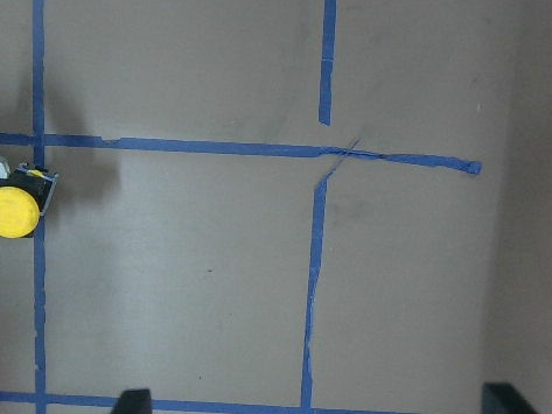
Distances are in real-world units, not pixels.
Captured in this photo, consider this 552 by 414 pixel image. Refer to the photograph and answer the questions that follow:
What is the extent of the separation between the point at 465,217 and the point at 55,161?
356mm

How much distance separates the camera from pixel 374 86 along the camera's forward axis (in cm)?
45.2

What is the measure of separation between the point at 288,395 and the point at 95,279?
20.3 centimetres

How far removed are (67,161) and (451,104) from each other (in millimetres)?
329

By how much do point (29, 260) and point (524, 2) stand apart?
473 millimetres

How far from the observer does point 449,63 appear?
1.474 ft

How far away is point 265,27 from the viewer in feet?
1.46

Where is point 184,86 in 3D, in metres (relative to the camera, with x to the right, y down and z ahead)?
(-0.076, -0.101, 0.454)

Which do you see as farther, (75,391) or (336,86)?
(75,391)

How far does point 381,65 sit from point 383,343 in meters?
0.24

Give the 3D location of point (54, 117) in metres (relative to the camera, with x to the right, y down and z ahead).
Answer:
(-0.188, -0.076, 0.458)

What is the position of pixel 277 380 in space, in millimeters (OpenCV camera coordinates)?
(1, 157, 490)

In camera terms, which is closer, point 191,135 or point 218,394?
point 191,135

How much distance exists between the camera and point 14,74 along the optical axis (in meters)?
0.45

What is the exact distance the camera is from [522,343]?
19.06 inches

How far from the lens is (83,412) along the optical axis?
0.50 metres

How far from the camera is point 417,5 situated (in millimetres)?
442

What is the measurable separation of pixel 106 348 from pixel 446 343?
304 mm

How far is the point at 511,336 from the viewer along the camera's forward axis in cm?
48.3

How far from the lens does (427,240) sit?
0.47 metres

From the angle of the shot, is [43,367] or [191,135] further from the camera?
[43,367]
